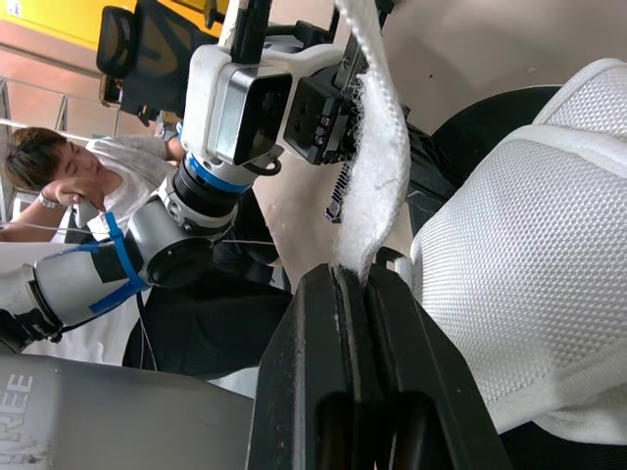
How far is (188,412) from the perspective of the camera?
0.308 metres

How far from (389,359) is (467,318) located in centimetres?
8.1

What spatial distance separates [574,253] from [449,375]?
0.069 metres

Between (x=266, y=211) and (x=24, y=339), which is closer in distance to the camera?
(x=24, y=339)

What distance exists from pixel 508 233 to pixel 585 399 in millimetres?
52

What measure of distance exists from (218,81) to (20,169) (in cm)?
108.7

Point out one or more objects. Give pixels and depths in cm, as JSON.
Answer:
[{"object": "seated person", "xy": [68, 175], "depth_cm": 103.5}]

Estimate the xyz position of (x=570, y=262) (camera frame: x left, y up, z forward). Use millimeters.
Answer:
(-71, -6, 105)

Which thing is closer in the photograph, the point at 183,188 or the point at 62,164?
the point at 183,188

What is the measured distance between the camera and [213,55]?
165mm

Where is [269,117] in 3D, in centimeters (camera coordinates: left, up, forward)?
(2.2, 6.0, 18.7)

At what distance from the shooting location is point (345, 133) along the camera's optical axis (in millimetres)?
199

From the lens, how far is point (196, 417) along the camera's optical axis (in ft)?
1.012

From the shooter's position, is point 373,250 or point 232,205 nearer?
point 373,250

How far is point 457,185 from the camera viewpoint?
18.3cm

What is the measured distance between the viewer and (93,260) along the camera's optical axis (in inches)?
12.52

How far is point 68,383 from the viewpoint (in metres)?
0.280

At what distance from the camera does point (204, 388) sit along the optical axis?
33.3cm
